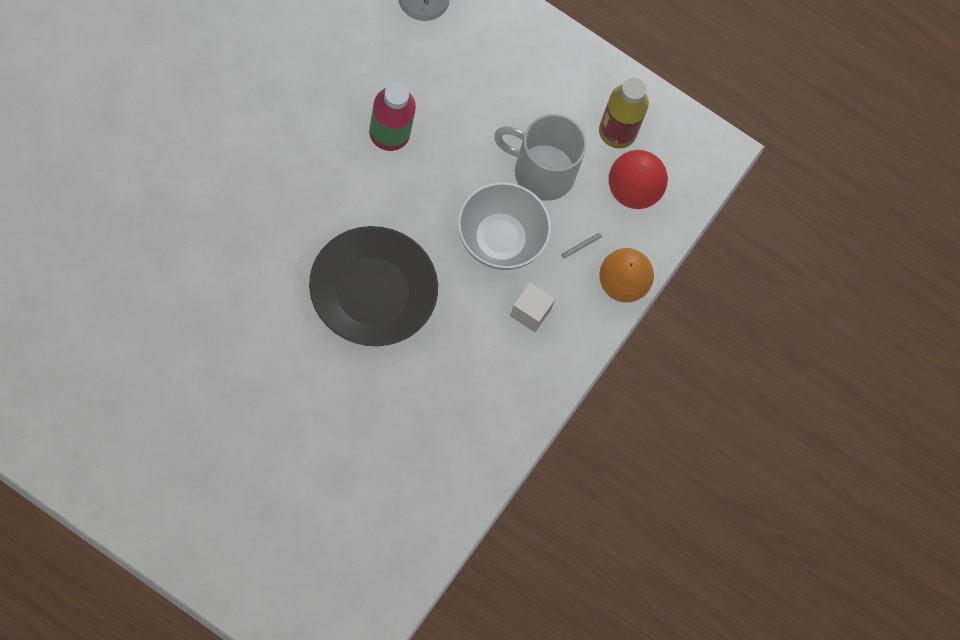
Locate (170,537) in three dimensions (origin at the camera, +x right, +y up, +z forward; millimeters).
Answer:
(-368, -258, 2970)

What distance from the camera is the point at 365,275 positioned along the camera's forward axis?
311.4 cm

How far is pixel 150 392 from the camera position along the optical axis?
3.032 meters

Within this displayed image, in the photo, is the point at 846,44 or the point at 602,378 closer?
the point at 602,378

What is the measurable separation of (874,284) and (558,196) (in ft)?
3.970

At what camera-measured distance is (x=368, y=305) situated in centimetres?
310.0

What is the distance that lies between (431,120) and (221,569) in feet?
2.132

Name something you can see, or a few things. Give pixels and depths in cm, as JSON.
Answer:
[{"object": "plate", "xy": [373, 286], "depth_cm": 311.0}, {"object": "block", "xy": [532, 307], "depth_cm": 308.7}]

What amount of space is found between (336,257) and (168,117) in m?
0.286

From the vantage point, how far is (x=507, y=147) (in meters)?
3.172

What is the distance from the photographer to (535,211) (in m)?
3.150

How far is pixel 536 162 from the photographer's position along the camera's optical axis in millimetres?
3100

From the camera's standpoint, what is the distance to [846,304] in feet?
13.856

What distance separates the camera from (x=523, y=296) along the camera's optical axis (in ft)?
10.142

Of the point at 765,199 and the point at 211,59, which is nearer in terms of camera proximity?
the point at 211,59

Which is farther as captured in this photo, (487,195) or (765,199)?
(765,199)

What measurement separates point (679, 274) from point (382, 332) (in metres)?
1.218

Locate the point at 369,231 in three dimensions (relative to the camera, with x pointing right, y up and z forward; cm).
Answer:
(-13.8, 11.0, 311.8)
